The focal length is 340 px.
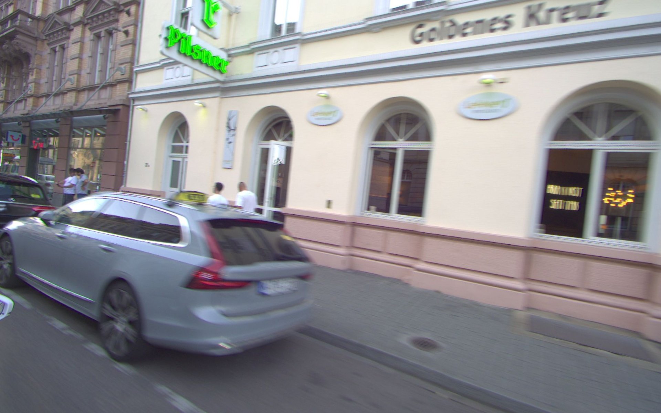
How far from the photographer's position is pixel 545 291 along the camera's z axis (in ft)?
19.3

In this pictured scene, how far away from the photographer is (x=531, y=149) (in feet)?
19.3

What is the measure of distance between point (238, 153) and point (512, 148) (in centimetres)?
687

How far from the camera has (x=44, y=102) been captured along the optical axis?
16.6m

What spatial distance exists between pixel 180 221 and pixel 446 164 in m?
5.16

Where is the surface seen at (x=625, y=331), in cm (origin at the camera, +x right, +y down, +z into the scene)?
(453, 172, 525)

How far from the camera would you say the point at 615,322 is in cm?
538

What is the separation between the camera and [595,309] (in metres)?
5.52

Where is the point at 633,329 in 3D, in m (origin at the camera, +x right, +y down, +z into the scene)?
(4.67, 1.69, 5.27)

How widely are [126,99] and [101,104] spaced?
1.70m

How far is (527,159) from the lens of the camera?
5.91 m

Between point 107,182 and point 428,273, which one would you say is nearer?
point 428,273

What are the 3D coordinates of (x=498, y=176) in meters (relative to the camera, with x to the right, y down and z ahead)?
(3.02, -0.68, 6.16)

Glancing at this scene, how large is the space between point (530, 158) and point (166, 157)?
1103 cm

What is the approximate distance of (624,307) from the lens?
5343 mm

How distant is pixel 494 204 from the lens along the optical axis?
6.18m

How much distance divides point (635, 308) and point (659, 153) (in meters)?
2.38

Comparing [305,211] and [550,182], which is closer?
[305,211]

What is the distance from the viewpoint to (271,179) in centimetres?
877

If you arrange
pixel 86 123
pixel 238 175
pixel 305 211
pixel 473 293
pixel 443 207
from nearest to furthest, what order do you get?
pixel 473 293 < pixel 443 207 < pixel 305 211 < pixel 238 175 < pixel 86 123

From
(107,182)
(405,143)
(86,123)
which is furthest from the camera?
(86,123)

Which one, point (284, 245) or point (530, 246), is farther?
point (530, 246)

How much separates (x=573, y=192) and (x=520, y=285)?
6.67 m
